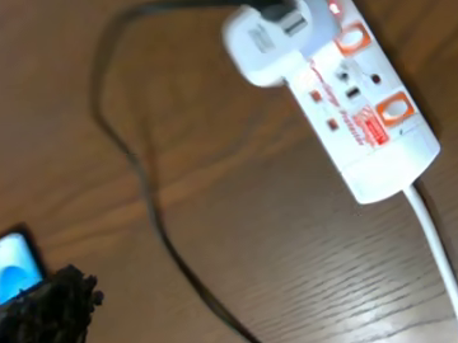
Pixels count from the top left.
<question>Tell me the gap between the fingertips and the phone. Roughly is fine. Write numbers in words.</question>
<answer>forty-two centimetres</answer>
